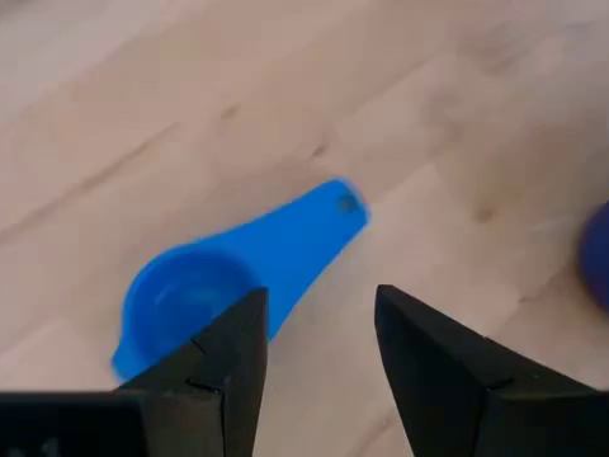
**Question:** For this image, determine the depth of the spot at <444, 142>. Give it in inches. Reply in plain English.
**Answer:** Approximately 9.1in.

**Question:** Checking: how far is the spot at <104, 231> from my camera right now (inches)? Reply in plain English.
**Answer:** Depth: 7.3in.

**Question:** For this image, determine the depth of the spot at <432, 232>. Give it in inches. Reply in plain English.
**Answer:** Somewhere near 8.7in.

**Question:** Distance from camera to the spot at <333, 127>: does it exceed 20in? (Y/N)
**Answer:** N

